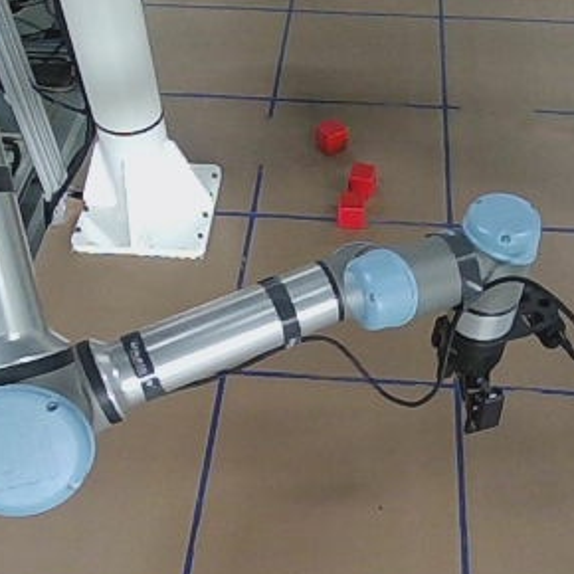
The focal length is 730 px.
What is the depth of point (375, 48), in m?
1.848
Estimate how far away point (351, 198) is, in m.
1.438
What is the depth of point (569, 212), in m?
1.496
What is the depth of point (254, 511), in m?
1.107
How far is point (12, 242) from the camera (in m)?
0.597
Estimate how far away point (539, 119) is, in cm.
166.7
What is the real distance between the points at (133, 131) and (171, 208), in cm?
18.2
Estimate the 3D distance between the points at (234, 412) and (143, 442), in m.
0.153
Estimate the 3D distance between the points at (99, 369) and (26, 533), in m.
0.459
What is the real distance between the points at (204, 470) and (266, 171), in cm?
73.3
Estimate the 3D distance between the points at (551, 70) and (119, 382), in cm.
150.8
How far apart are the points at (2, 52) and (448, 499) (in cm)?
102.0
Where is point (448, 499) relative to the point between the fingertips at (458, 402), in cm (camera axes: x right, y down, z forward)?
1.1, 14.9, 13.8
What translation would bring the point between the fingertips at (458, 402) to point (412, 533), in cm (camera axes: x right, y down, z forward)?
-4.7, 19.5, 10.7
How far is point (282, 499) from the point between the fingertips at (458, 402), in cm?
31.6
